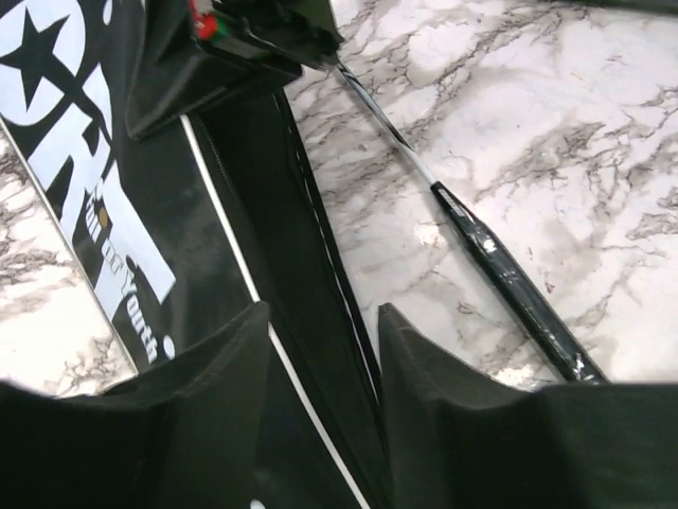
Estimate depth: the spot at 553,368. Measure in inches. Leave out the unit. 12.0
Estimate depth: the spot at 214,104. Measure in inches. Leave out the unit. 7.6
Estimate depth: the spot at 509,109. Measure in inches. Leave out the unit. 13.8
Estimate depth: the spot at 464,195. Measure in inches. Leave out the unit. 13.1
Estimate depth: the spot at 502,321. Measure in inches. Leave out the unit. 12.3
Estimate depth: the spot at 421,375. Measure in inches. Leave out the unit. 3.3
